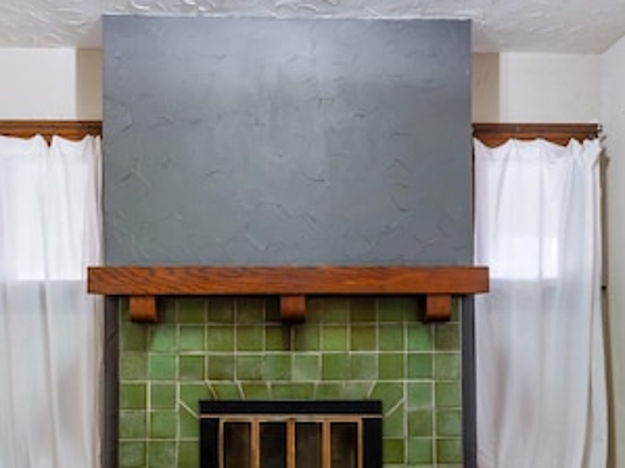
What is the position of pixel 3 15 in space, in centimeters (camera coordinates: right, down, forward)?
(-147, -103, 317)

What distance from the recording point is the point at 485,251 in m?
3.48

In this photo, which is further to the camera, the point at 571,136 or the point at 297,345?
the point at 571,136

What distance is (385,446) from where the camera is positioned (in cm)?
297

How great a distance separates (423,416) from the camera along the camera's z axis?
2998 millimetres

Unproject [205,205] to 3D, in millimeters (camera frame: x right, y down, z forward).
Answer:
(-507, -124, 3066)

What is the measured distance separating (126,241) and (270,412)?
1.06m

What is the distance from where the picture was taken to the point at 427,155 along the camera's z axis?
3146 mm

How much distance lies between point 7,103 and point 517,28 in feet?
8.85

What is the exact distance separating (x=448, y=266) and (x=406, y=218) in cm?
31

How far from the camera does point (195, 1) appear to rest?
9.96ft

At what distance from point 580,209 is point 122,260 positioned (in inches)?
94.6

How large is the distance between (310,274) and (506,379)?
1.32 metres

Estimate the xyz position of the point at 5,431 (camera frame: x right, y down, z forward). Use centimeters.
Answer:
(-161, 104, 325)

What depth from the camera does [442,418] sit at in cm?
300

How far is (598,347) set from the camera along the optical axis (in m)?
3.34

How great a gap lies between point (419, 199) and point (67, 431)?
7.11 feet

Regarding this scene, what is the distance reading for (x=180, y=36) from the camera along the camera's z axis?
3.17 m

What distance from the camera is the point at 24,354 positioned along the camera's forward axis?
3.30 meters
